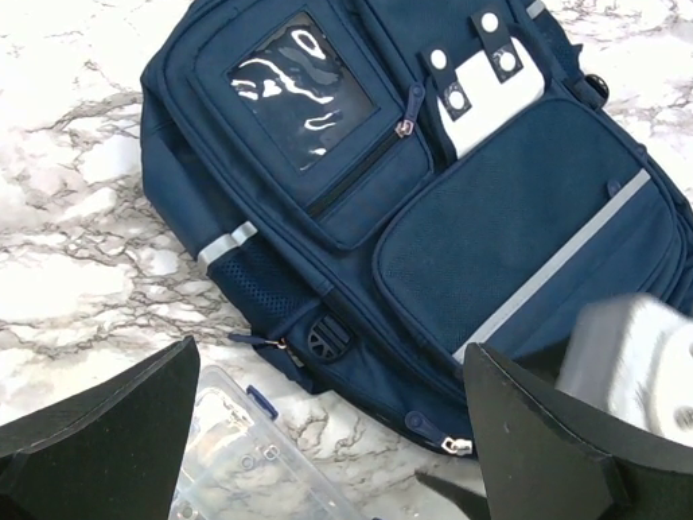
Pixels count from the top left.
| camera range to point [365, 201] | 37.3 cm |
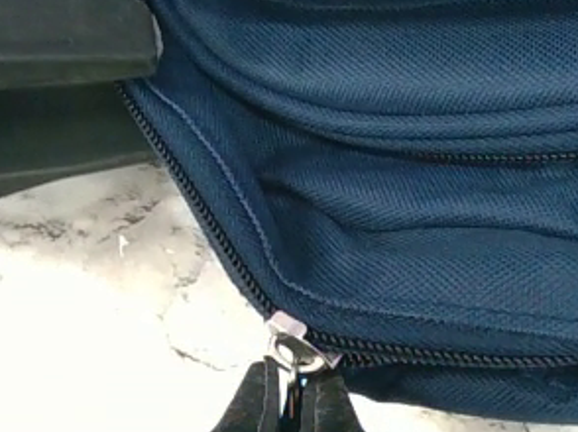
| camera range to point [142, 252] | 23.6 cm |
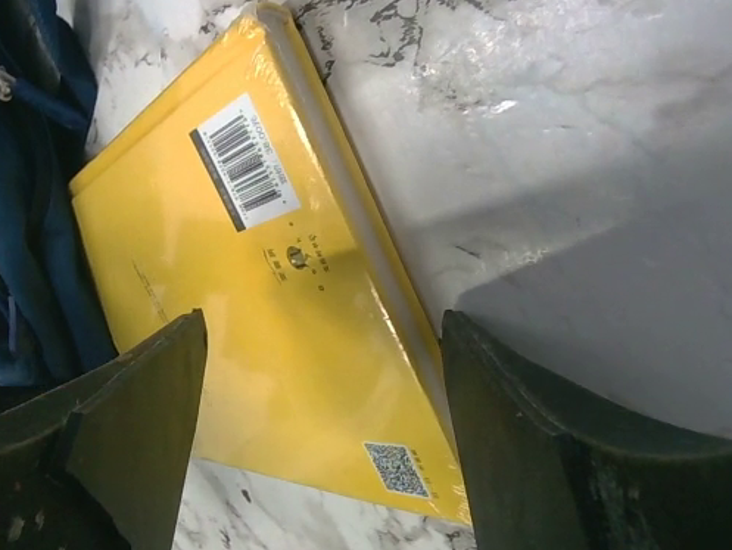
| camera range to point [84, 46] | 21.7 cm |
